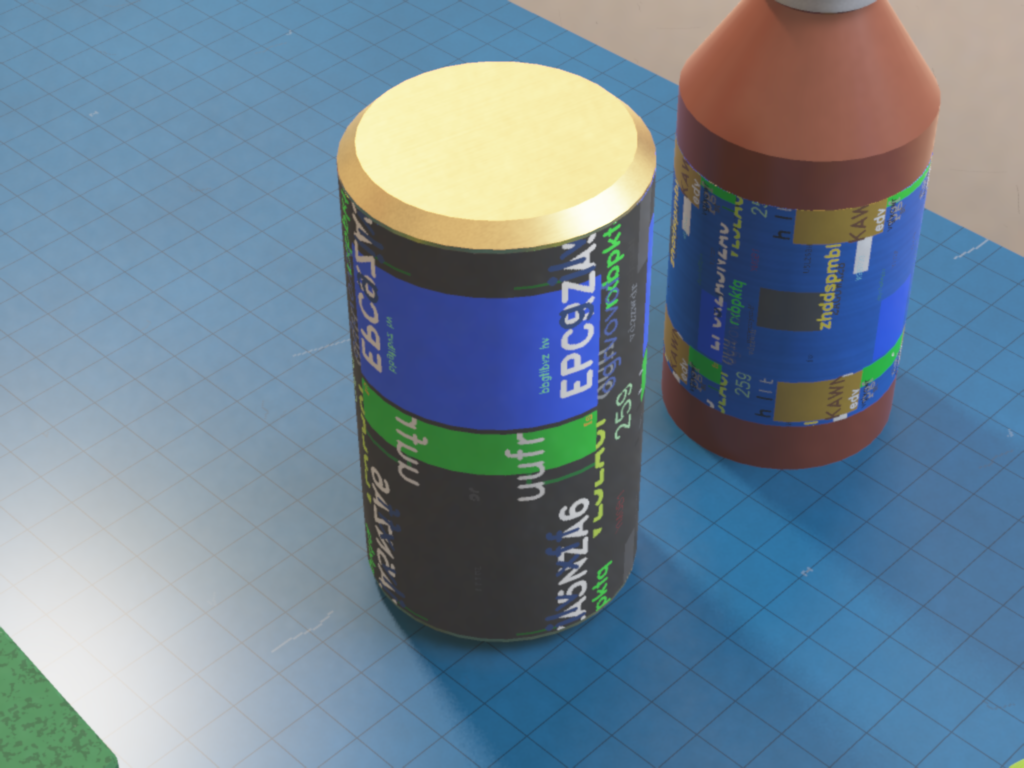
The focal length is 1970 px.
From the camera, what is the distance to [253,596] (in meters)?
0.474

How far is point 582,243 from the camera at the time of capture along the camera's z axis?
38.7cm

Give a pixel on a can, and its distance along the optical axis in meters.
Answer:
(499, 343), 0.398 meters

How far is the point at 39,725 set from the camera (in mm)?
405

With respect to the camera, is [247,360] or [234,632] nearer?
[234,632]

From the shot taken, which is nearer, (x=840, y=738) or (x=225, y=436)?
(x=840, y=738)

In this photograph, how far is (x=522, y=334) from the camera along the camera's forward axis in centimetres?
39.7

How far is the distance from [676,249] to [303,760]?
0.507 ft

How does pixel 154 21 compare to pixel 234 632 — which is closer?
pixel 234 632

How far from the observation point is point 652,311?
555mm

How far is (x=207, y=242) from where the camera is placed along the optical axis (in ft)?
1.906

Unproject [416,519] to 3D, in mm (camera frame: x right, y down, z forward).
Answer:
(-21, 30, 439)

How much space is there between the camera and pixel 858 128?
0.443 meters

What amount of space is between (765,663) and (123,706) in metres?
0.148

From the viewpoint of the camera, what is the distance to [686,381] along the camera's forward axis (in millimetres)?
505

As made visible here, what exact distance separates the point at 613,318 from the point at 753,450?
109 millimetres

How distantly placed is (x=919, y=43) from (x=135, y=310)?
1.138ft

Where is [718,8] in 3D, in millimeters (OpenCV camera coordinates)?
(86, -157, 823)
